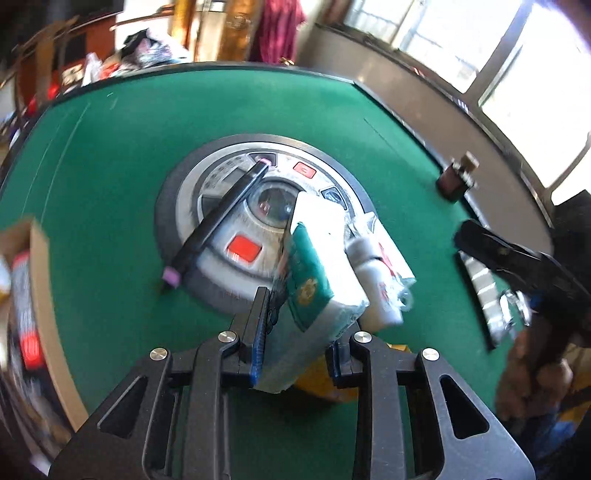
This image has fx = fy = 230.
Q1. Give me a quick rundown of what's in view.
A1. A black gripper reaches over a green table with a round grey and silver panel in the middle, holding or touching a white and teal packet beside a small white bottle. A black marker-like stick with purple ends lies across the panel, and an open box of items sits at the left. On the right there's a hand holding a black device, with bright windows behind.

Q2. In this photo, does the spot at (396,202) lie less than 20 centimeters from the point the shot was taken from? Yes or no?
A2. No.

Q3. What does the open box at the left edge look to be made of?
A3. Cardboard

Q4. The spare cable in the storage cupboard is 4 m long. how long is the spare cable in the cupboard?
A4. The spare cable is 4 m long.

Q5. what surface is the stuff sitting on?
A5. A green-topped table

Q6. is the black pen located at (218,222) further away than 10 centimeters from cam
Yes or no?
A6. Yes.

